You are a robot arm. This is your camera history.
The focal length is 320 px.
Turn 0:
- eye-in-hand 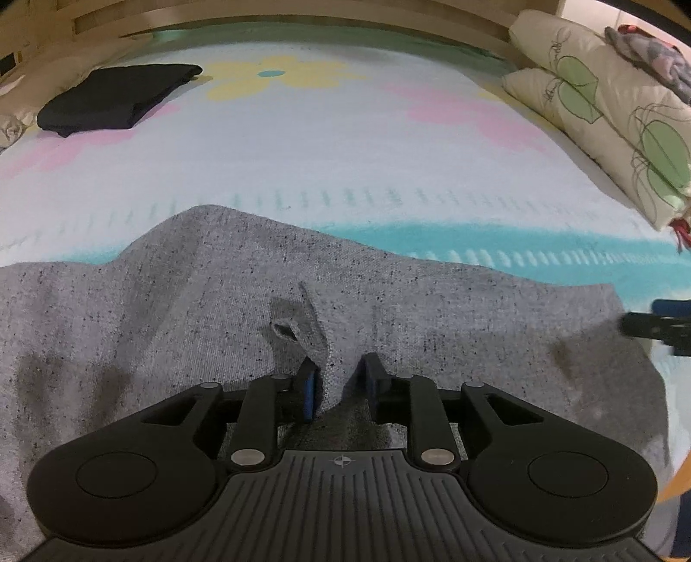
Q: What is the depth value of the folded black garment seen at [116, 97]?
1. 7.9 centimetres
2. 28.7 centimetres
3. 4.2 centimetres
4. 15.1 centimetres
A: 2
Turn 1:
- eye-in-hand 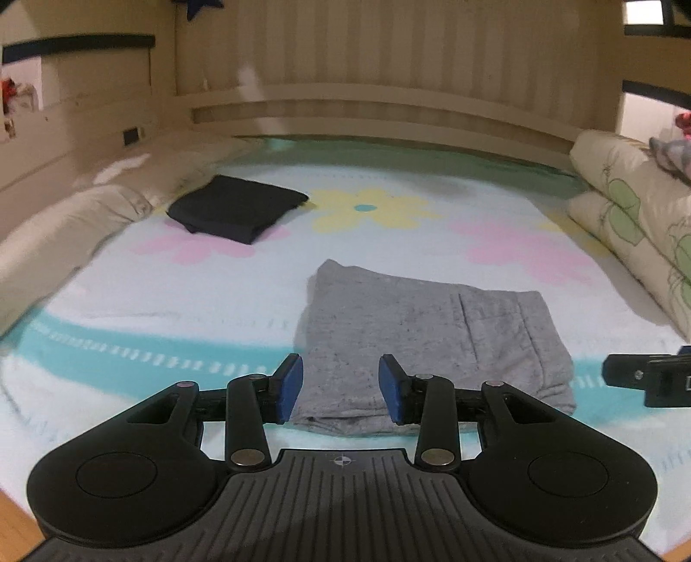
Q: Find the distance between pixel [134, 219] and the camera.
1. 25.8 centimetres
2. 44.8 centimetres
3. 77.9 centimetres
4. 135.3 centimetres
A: 2
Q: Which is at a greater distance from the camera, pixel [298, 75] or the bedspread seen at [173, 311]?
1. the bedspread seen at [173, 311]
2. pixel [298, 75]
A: 2
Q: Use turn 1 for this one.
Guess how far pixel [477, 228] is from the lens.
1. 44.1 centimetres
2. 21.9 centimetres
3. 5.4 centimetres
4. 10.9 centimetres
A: 1
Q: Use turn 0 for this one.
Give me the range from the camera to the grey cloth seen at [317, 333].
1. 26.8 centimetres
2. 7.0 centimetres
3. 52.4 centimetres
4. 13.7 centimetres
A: 4
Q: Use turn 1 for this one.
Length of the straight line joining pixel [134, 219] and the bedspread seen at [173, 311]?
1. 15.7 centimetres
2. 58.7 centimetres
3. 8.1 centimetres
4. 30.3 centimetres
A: 4
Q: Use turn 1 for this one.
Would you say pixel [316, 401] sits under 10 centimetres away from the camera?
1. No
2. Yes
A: 1
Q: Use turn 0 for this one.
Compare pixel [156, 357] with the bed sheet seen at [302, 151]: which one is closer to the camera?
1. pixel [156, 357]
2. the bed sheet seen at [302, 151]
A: 1
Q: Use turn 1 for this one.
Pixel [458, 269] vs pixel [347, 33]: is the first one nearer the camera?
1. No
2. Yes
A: 2
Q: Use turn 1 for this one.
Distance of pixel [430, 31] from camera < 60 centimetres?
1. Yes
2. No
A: 2
